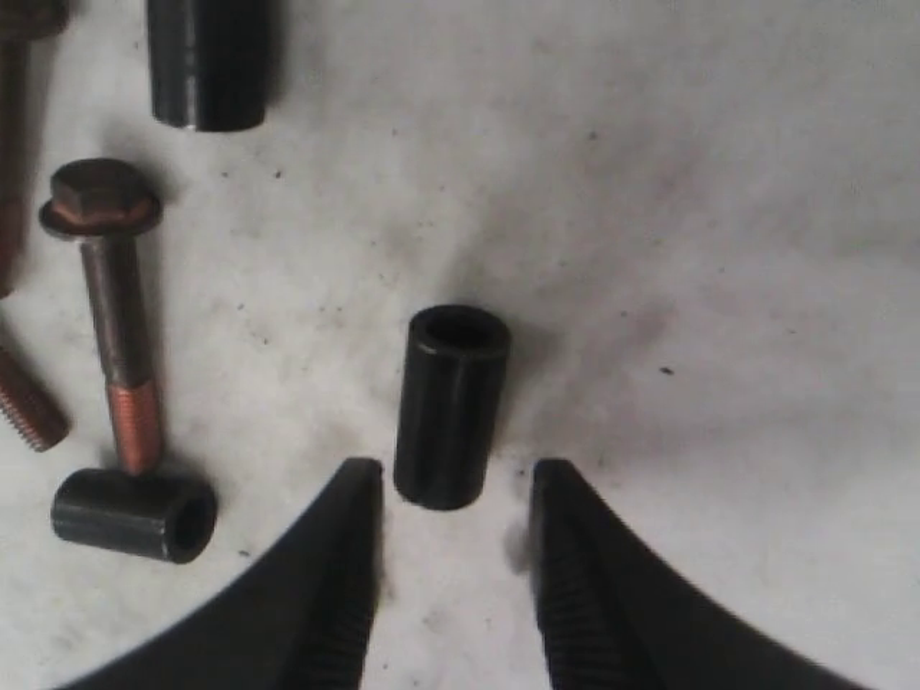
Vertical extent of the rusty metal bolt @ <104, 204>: 0.017 m
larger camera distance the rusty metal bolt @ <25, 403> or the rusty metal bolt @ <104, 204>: The rusty metal bolt @ <25, 403>
